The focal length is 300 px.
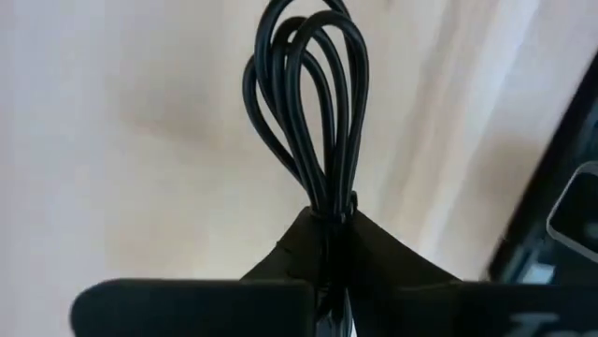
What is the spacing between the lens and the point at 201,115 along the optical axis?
0.13 meters

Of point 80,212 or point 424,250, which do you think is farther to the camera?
point 424,250

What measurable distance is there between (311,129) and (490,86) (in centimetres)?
9.3

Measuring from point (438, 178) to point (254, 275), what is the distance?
13.5 cm

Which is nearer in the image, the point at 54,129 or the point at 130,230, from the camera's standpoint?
the point at 54,129

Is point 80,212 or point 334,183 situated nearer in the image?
point 334,183

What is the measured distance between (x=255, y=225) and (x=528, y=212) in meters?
0.16

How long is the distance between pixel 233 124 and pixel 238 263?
0.07 metres

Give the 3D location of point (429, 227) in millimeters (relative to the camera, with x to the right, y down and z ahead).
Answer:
(75, 32, 177)

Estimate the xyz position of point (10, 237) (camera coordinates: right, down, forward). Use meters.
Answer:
(-0.130, 0.029, 0.134)

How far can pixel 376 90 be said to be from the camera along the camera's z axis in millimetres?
141

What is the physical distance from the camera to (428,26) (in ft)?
0.44

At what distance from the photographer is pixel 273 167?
0.476 ft

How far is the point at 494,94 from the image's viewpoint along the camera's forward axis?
153mm

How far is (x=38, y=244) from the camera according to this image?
0.452ft

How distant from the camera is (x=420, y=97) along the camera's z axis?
0.479ft

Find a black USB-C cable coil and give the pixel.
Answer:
(308,94)

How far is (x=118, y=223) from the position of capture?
14.1 cm
